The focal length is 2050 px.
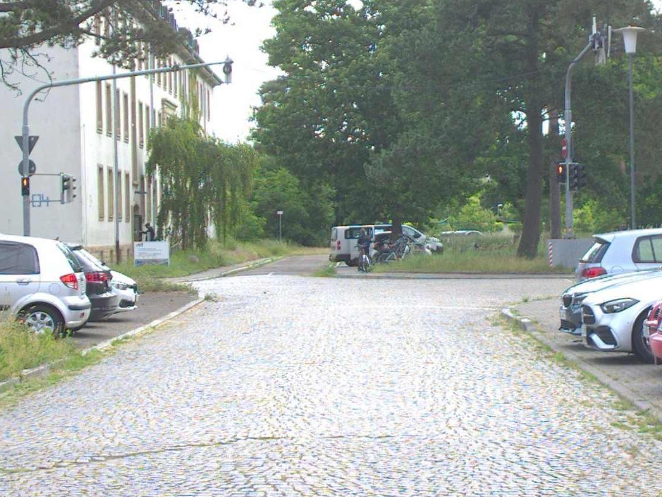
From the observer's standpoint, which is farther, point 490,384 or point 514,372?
point 514,372

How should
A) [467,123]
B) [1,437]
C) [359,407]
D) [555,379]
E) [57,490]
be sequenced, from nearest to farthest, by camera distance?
1. [57,490]
2. [1,437]
3. [359,407]
4. [555,379]
5. [467,123]

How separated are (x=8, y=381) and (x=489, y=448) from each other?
7.89m

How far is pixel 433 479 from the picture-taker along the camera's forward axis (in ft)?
40.2

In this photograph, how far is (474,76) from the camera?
7081 cm

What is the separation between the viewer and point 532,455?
1361 cm

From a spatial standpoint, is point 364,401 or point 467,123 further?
point 467,123

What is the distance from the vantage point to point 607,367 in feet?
73.5

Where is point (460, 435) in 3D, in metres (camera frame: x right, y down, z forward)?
(0.95, 1.36, 15.01)

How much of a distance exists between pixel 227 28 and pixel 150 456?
3181 centimetres

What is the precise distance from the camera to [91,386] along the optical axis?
66.9ft

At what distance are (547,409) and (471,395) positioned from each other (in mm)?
1303

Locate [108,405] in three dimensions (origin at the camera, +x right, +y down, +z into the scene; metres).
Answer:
(-1.97, 1.38, 18.08)

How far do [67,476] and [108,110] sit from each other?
67.3 metres

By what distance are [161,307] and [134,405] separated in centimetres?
2235

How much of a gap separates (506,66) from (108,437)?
193 feet

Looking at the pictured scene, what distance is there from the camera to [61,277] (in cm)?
2760

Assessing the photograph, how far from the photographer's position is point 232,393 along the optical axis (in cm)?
1868

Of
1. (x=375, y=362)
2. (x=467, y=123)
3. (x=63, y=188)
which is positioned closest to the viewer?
(x=375, y=362)

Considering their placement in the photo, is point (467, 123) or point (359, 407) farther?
point (467, 123)

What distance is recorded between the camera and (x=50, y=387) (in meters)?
20.8

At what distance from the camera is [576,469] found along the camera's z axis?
1292cm

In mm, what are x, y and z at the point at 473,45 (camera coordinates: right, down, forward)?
(4764, -6777, 68642)
